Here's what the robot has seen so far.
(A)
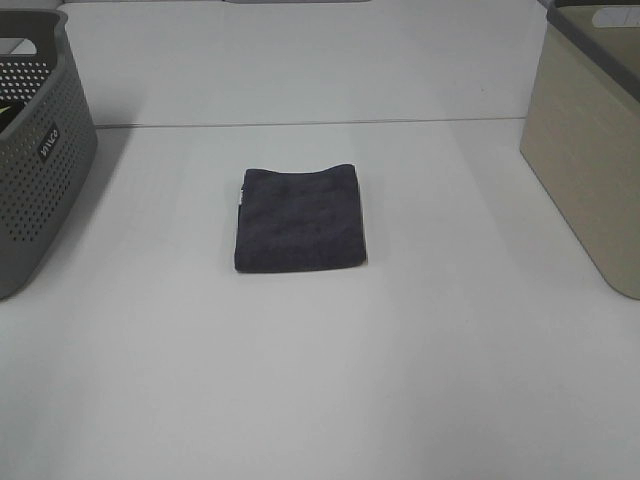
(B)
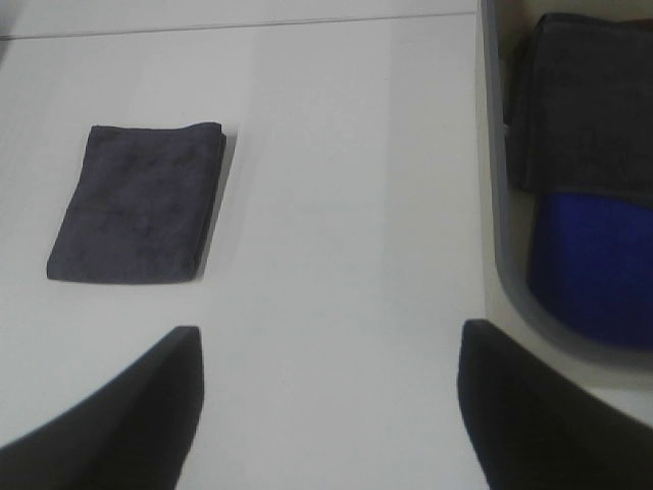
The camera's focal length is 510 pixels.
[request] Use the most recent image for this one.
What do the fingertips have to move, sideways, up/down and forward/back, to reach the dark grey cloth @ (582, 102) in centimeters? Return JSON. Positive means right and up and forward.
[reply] {"right_cm": 23.6, "up_cm": 1.2, "forward_cm": 36.4}
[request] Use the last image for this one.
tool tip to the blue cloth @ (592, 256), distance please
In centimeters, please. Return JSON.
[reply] {"result_cm": 35.8}
